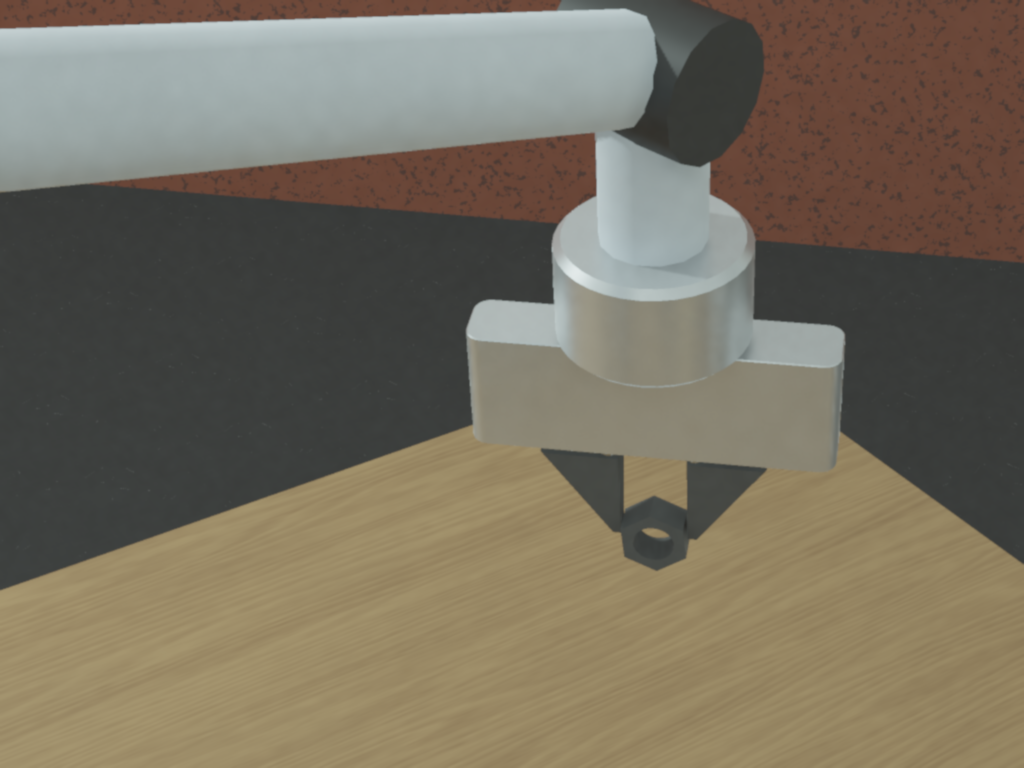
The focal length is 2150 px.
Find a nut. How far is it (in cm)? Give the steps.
Pixel: (654, 547)
Endpoints: (651, 497), (658, 570)
Size in the image = √((658 − 651)² + (570 − 497)²) = 73 px
Actual size ≈ 3.2 cm
Distance = focal length × actual size / size in the image = 2150 × 3.2 / 73 = 94.2 cm
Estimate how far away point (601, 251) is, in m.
0.783
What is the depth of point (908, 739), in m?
1.143
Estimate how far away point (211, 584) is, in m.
1.231
